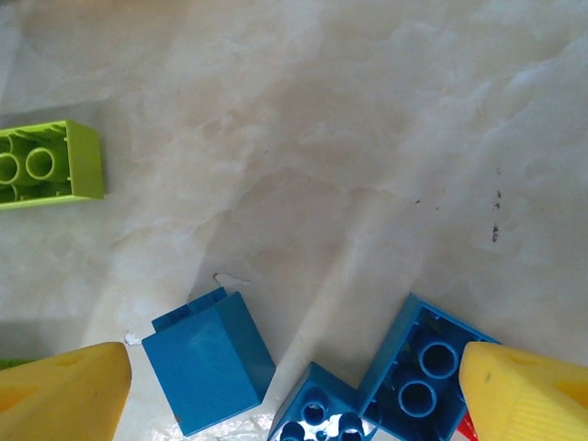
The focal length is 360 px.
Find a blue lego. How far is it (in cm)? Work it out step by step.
Pixel: (213, 365)
Edges: (185, 305), (235, 414)
Apparent size = √((235 - 185)² + (414 - 305)²) = 120 px
Actual size ≈ 4.5 cm
Depth = focal length · actual size / apparent size = 360 · 4.5 / 120 = 13.5 cm
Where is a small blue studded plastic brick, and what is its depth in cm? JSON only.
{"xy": [319, 411], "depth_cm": 13.6}
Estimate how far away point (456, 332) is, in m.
0.13
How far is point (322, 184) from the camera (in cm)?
15.5
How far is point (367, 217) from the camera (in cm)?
15.3
